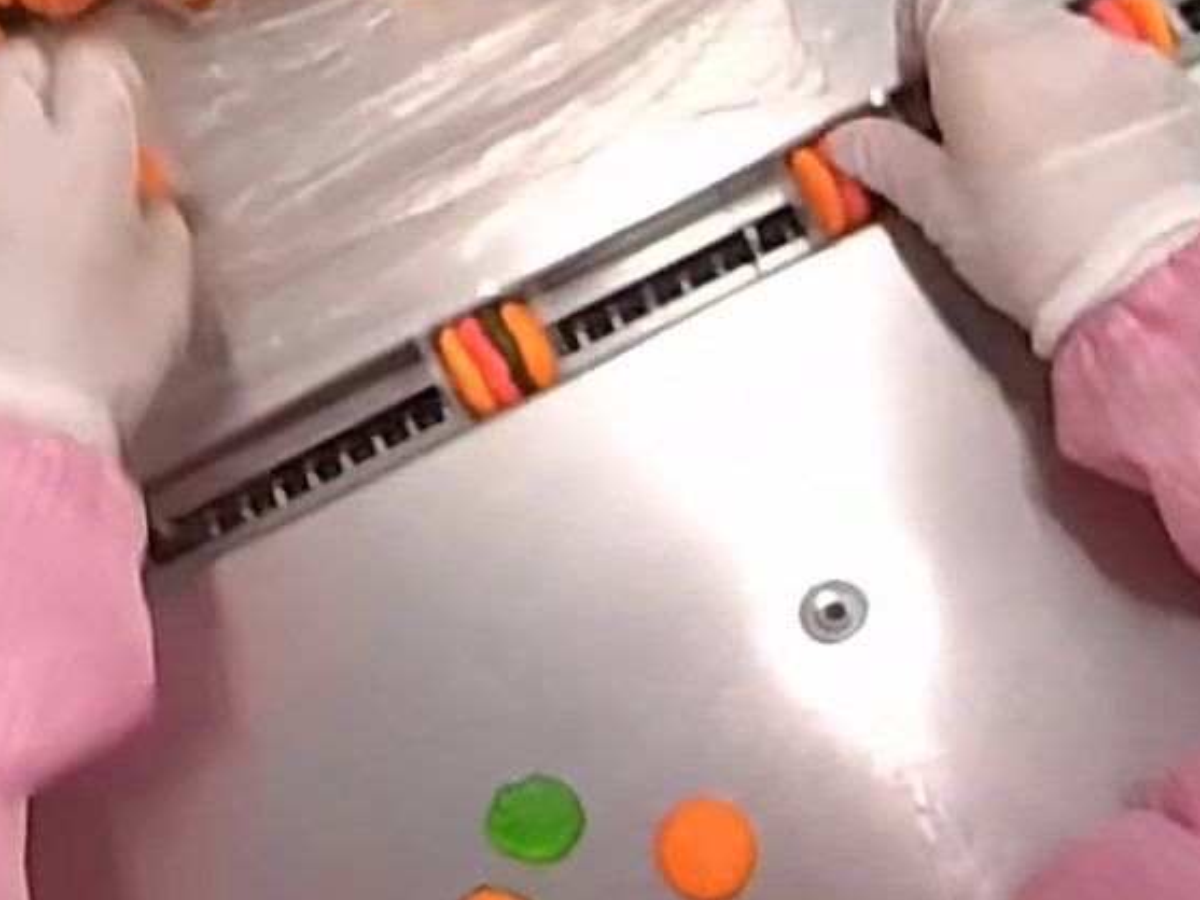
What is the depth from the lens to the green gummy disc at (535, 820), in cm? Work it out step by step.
Edges: (484, 820), (587, 820)
Actual size across the view ≈ 3.0 cm
Apparent size = 587 - 484 = 103 px
Focal length ≈ 1640 px
Depth = focal length × actual size / apparent size = 1640 × 3.0 / 103 = 47.8 cm
